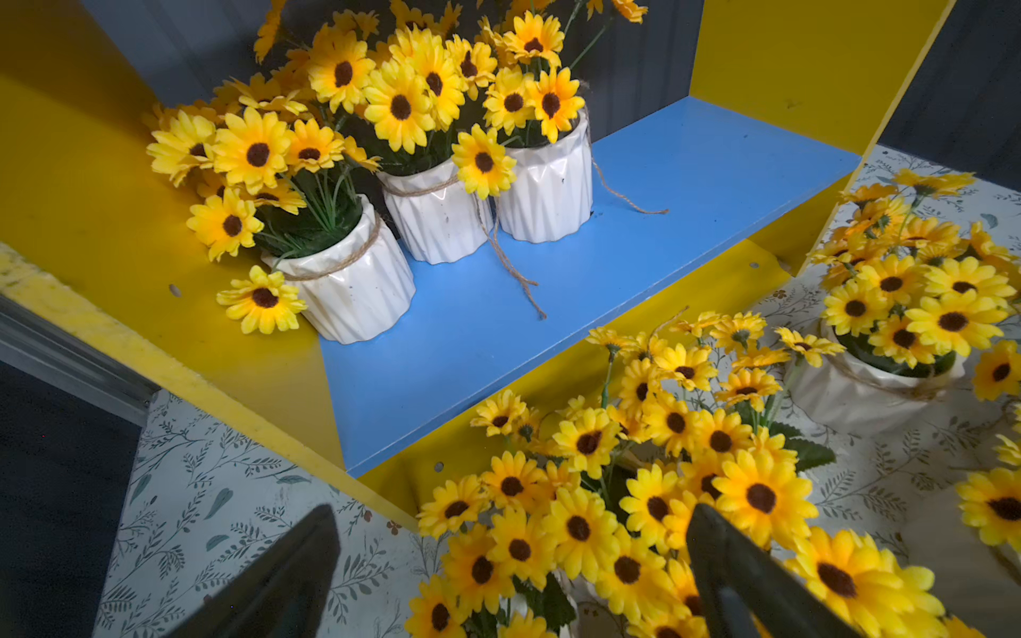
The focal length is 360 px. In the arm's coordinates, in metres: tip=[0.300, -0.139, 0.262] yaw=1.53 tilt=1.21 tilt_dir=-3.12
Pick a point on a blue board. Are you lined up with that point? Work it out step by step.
Blue board: pixel (696, 160)
Going straight down, the gripper lands at: (546, 581)
Offset right in the image: about 0.178 m
Offset up in the image: about 0.329 m
Image right, in the arm's axes = (cos(yaw), sin(yaw)) = (cos(1.53), sin(1.53)) = (0.041, 0.999)
Image up, in the arm's axes = (-sin(yaw), cos(yaw)) = (-0.999, 0.041)
Move = offset right * image right + offset up * image up = 0.178 * (0.041, 0.999) + 0.329 * (-0.999, 0.041) = (-0.321, 0.191) m
Goal = tip + move = (0.300, -0.139) + (-0.321, 0.191) = (-0.021, 0.052) m
Length of the move = sqrt((-0.321)^2 + 0.191^2) = 0.374 m
Lined up (within 0.02 m)? 0.374 >= 0.02, so no
